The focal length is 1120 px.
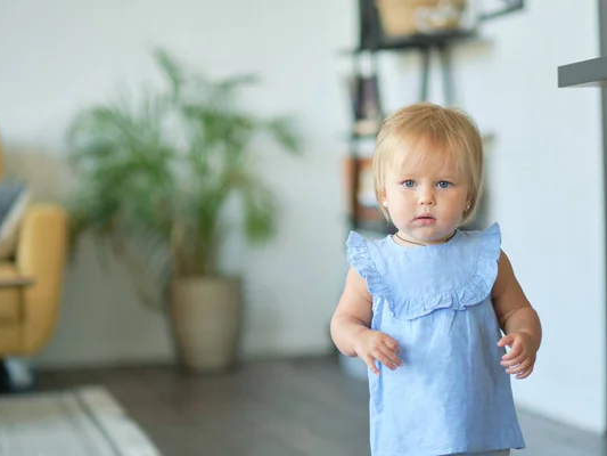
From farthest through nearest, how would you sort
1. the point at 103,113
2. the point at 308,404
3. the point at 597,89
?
the point at 103,113 → the point at 308,404 → the point at 597,89

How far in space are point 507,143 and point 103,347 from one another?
2.04 metres

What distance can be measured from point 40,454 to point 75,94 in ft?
6.79

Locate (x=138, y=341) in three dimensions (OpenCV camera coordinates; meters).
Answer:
(-0.69, 0.48, 4.72)

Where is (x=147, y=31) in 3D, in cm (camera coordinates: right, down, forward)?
(-65, -82, 468)

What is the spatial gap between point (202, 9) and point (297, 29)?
1.38ft

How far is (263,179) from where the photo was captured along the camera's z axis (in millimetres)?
4815

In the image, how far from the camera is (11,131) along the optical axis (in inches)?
179

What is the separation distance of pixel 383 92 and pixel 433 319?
3.11 meters

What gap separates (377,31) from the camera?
3882 millimetres

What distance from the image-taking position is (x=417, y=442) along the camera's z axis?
4.44ft

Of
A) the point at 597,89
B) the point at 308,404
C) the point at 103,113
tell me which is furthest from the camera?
the point at 103,113

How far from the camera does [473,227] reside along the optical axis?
362 centimetres

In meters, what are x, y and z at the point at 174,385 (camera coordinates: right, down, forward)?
(-0.47, 0.57, 4.08)

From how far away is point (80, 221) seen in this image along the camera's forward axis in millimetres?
4405

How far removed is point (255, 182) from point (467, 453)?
11.0 feet

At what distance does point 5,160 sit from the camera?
453 centimetres

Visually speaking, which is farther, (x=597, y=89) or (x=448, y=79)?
(x=448, y=79)

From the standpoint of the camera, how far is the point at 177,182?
182 inches

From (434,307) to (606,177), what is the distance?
1753mm

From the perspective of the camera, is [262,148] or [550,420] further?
[262,148]

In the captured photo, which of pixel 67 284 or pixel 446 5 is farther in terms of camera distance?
pixel 67 284

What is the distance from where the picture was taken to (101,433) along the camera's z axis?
3138 millimetres
